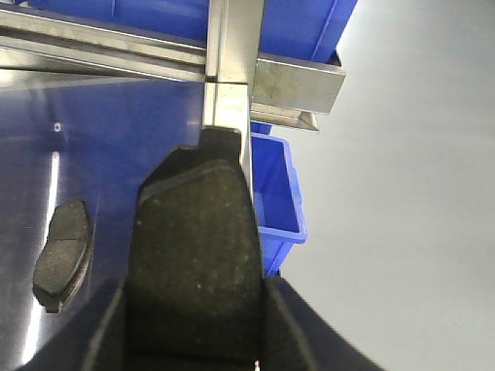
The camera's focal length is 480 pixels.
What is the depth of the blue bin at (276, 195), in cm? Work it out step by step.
Actual size ≈ 31.3 cm
Edge pixels: (268, 136), (285, 257)
Apparent size = √((285 - 268)² + (257 - 136)²) = 122 px
Distance = focal length × actual size / apparent size = 480 × 31.3 / 122 = 123.1 cm
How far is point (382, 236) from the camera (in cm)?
158.0
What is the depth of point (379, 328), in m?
1.318
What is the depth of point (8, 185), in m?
0.454
